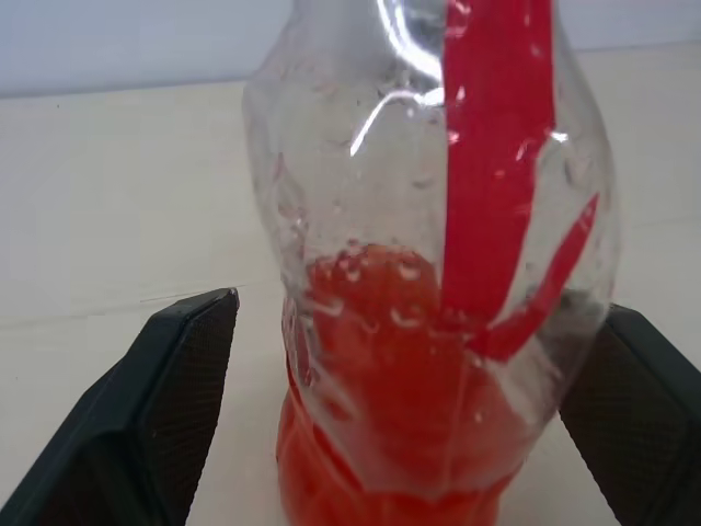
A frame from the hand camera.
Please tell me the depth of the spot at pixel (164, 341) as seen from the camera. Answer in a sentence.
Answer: I'd say 6.9 centimetres.
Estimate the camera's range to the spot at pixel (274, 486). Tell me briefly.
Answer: Around 8.0 centimetres.
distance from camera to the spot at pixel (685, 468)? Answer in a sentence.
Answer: It's roughly 6.1 centimetres from the lens.
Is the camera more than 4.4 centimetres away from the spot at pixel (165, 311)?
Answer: Yes.
